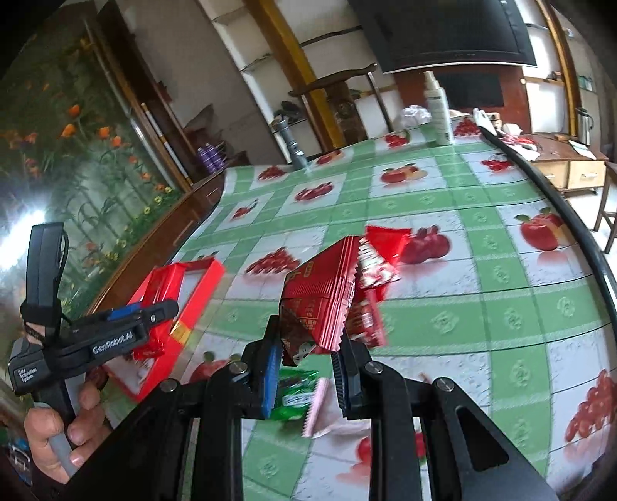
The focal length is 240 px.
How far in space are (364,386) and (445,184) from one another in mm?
358

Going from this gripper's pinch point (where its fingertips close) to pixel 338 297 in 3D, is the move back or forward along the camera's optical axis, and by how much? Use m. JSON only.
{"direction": "back", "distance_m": 0.040}

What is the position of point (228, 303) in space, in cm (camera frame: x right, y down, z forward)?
(-11.0, 6.0, 32.5)

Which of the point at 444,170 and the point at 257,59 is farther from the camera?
the point at 257,59

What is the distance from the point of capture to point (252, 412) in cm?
6.1

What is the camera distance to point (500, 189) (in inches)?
10.01

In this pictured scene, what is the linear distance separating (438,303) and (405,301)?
0.033m

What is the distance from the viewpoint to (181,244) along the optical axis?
59.2 centimetres

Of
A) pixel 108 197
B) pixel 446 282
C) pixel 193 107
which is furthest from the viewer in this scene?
pixel 193 107

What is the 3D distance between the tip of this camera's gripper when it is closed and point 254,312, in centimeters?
17.4

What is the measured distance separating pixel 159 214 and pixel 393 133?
4.300 feet

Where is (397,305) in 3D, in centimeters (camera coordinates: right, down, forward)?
(8.7, 4.2, 21.4)

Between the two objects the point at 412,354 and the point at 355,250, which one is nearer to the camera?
the point at 355,250

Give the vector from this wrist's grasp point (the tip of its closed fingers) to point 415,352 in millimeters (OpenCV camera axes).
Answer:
(90, 39, 43)

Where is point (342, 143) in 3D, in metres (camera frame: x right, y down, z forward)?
(0.249, -0.795, 1.452)

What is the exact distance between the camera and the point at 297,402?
16.4 cm

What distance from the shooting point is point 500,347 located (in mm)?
134

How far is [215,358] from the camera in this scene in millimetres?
255

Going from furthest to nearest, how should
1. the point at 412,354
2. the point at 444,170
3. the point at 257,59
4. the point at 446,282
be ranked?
the point at 257,59
the point at 444,170
the point at 446,282
the point at 412,354

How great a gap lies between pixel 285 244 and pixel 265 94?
58.38 inches

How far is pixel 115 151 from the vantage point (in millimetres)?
959

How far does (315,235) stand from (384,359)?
221mm

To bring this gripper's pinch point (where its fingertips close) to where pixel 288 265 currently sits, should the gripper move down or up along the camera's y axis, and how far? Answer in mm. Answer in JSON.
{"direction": "up", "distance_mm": 31}

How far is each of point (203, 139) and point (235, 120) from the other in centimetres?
28.7

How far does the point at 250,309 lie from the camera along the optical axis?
29.6 centimetres

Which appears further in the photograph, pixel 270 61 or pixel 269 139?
pixel 269 139

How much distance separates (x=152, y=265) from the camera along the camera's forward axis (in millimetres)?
1098
